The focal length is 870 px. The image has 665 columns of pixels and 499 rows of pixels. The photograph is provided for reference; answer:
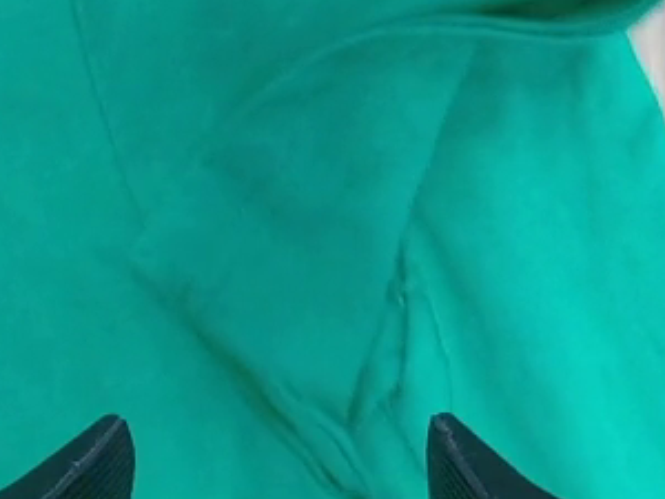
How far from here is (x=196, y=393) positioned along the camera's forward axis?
8.55 inches

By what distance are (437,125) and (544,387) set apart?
73 mm

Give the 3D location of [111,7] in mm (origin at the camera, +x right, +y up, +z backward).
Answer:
(-54, 59, -216)

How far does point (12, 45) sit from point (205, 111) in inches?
1.93

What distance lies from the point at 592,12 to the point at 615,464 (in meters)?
0.114

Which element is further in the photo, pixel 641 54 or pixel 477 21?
pixel 641 54

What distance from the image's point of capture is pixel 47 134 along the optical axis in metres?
0.214

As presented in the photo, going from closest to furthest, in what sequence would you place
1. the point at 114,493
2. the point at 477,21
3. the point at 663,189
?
1. the point at 114,493
2. the point at 477,21
3. the point at 663,189

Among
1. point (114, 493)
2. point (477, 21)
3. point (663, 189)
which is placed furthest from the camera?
point (663, 189)

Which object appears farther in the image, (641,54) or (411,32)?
(641,54)

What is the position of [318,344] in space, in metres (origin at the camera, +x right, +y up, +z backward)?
(-0.004, -0.024, -0.221)

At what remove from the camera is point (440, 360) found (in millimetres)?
222

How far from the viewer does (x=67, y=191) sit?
0.703 feet

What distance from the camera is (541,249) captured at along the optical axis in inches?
8.94

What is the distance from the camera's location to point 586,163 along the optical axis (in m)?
0.230

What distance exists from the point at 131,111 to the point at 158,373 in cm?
6.5

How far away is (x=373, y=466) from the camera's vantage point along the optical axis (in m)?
0.223

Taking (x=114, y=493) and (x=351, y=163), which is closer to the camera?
(x=114, y=493)

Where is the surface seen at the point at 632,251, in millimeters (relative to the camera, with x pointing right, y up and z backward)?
(79, -1, -231)

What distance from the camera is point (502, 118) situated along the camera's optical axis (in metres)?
0.226

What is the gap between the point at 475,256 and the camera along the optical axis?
22.4 centimetres

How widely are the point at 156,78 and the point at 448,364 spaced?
102 millimetres
